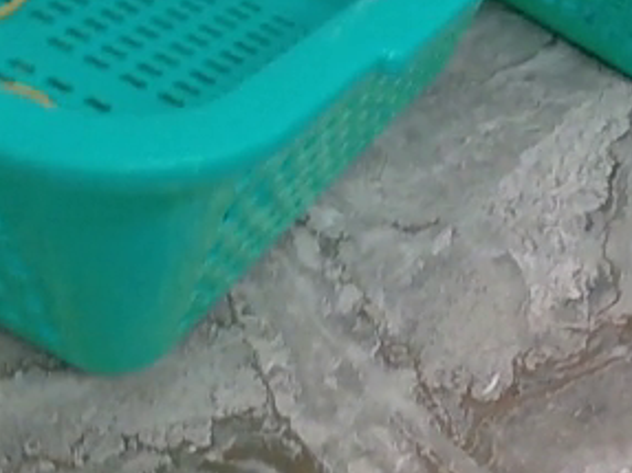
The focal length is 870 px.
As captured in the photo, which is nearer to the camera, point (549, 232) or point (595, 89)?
point (549, 232)

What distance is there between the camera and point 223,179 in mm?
134

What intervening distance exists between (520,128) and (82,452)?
8.10 inches

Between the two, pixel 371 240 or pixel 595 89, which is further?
pixel 595 89

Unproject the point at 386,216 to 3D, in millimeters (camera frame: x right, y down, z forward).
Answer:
(24, -6, 286)

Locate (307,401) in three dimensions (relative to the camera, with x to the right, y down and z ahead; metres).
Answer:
(-0.002, 0.044, 0.229)

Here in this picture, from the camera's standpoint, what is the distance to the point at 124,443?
8.40 inches

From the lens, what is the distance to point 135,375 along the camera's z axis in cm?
22.8

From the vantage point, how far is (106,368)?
0.219 meters

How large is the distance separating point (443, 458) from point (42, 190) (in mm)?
120

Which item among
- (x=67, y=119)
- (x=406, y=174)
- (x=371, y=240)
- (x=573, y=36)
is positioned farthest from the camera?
(x=573, y=36)

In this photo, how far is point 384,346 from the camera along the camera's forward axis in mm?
245

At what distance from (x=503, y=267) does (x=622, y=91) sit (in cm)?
13.6

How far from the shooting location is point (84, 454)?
21.0cm

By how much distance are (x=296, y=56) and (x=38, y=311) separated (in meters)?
0.091

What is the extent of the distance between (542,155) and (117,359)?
18.2cm

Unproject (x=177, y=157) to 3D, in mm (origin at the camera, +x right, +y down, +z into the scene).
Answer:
(-19, -11, 129)

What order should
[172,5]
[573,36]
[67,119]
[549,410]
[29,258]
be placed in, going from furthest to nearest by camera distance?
[573,36], [172,5], [549,410], [29,258], [67,119]

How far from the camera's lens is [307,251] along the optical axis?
270 mm

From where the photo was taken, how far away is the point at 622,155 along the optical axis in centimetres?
33.2

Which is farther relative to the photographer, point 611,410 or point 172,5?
point 172,5

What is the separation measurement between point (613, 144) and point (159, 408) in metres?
0.211

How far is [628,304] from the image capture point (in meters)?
0.271
